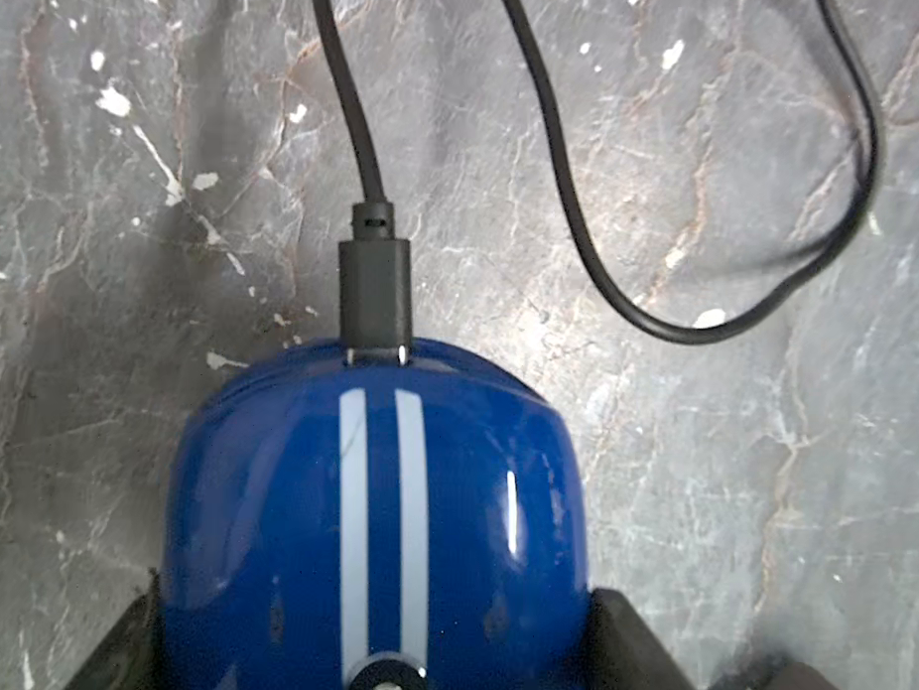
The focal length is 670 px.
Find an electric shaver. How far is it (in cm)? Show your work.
Location: (459, 499)
Opposite edges: (162, 614), (589, 608)
Span in the image = √((589 − 162)² + (614 − 608)²) = 427 px
True span ≈ 5.0 cm
Distance = focal length × true span ÷ span in the image = 670 × 5.0 ÷ 427 = 7.8 cm
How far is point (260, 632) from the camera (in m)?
0.072
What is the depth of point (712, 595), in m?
0.152
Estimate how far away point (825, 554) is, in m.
0.157
